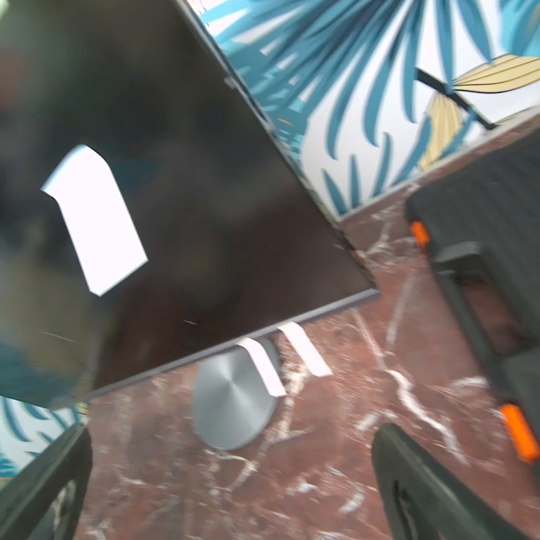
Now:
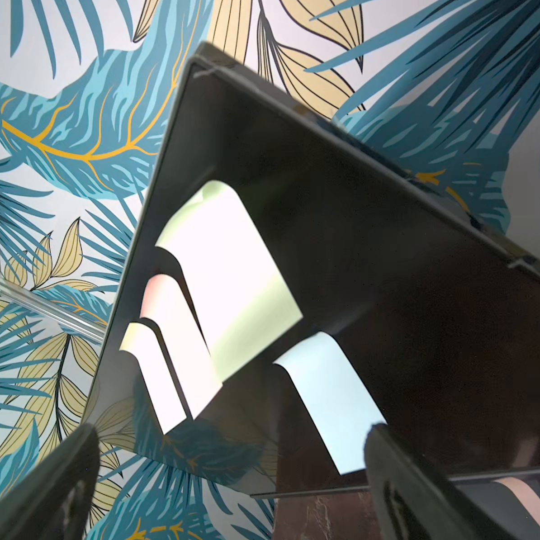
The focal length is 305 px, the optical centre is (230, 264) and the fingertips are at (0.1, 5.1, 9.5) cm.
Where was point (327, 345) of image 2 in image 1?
[92, 163]
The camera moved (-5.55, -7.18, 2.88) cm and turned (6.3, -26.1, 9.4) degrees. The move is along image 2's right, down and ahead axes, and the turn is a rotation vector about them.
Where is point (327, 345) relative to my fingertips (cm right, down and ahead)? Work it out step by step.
In image 1: (92, 163)
Lens distortion: small, but non-square pixels can throw off triangulation
Estimated depth ≈ 17.9 cm
Right of the camera ≈ 5.7 cm
Down from the camera ≈ 4.5 cm
From the fingertips = (right, down, depth) − fingertips = (5.7, 4.5, 17.9) − (0.1, 5.1, 9.5) = (5.6, -0.6, 8.4) cm
Between the fingers? no
